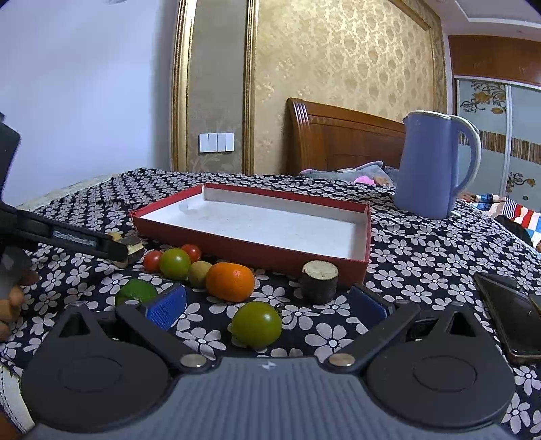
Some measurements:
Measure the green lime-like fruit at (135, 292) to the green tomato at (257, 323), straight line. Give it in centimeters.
10.2
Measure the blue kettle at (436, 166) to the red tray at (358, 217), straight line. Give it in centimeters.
23.8
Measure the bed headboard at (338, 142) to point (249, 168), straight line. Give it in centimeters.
58.5
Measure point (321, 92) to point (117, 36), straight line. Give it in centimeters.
120.4
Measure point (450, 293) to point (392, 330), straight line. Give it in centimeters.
22.1
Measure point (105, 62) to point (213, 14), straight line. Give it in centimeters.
56.9
